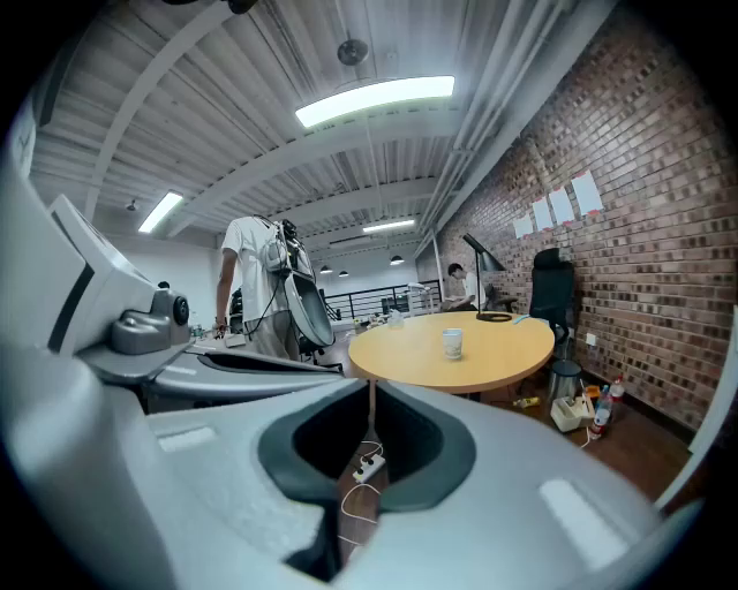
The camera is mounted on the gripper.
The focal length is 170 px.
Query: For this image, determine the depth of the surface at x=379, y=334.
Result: Its depth is about 1.01 metres.
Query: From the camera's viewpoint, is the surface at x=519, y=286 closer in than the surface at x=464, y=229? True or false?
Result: true
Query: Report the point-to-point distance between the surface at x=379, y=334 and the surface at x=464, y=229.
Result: I get 3.41 metres.
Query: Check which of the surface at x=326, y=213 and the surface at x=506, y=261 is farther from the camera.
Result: My answer is the surface at x=326, y=213.
